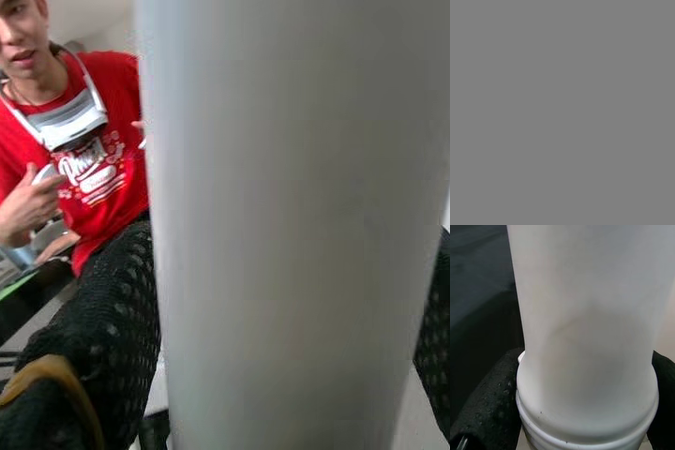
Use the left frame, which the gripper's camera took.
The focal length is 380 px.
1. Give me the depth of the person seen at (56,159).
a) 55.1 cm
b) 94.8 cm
b
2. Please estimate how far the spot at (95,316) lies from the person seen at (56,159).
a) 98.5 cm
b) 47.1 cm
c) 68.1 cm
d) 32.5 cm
a
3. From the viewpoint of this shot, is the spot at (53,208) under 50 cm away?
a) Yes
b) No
b
